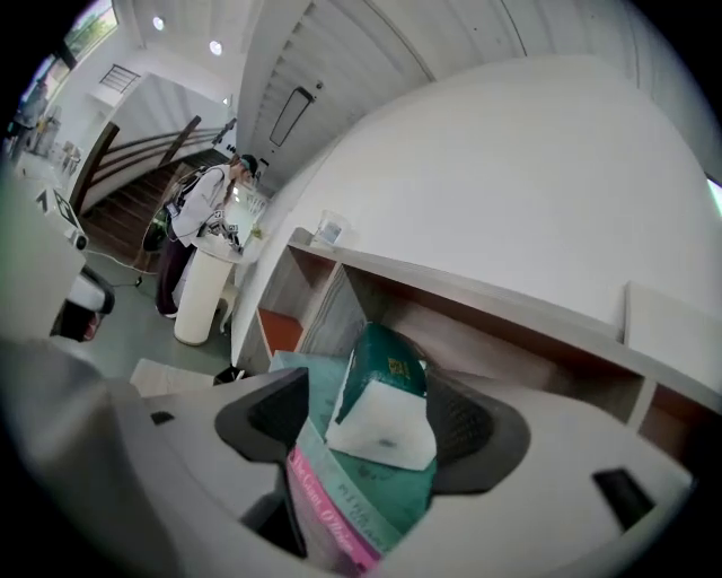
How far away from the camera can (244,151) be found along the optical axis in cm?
255.2

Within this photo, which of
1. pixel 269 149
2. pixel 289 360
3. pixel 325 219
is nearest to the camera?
pixel 289 360

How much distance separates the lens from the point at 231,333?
1.225 m

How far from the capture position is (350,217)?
541 millimetres

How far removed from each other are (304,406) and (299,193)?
166.9cm

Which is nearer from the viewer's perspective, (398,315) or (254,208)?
(398,315)

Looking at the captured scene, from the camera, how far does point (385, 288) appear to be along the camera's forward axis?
274 mm

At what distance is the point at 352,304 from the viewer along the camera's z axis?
0.259m

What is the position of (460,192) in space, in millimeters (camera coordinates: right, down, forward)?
(195, -185, 286)

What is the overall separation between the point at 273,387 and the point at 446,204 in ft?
1.230

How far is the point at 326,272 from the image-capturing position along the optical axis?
0.494 metres

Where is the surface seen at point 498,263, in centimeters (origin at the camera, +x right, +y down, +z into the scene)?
(19.3, -3.1, 20.4)

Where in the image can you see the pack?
(384, 395)

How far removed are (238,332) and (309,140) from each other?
101.61 inches

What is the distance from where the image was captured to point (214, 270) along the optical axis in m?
1.009

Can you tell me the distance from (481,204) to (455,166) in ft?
0.492

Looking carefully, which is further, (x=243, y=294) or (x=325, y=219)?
(x=243, y=294)

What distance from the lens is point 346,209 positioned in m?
0.582
